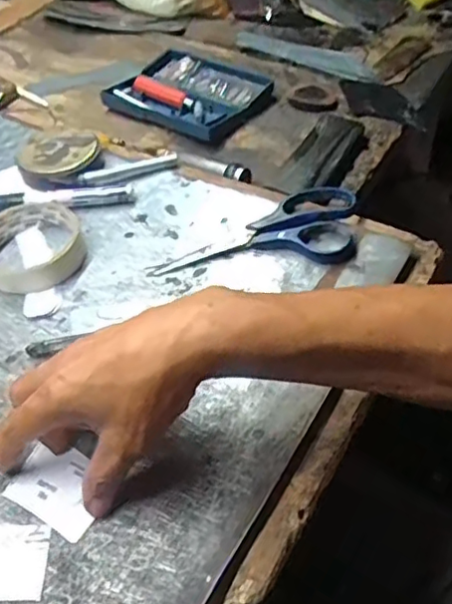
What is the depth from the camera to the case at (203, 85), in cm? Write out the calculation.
Edge pixels: (100, 95), (272, 81)
Physical size parallel to the image plane ≈ 20.1 cm
Apparent size = √((272 − 100)² + (95 − 81)²) = 173 px
Focal length ≈ 610 px
Distance = focal length × physical size ÷ apparent size = 610 × 20.1 ÷ 173 = 70.9 cm
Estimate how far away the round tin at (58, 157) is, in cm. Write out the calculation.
Edge pixels: (22, 175), (98, 138)
Physical size parallel to the image plane ≈ 8.0 cm
Apparent size = √((98 − 22)² + (175 − 138)²) = 85 px
Distance = focal length × physical size ÷ apparent size = 610 × 8.0 ÷ 85 = 57.4 cm
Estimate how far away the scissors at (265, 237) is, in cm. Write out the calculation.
Edge pixels: (149, 269), (354, 255)
Physical size parallel to the image plane ≈ 17.1 cm
Apparent size = √((354 − 149)² + (269 − 255)²) = 205 px
Distance = focal length × physical size ÷ apparent size = 610 × 17.1 ÷ 205 = 50.9 cm
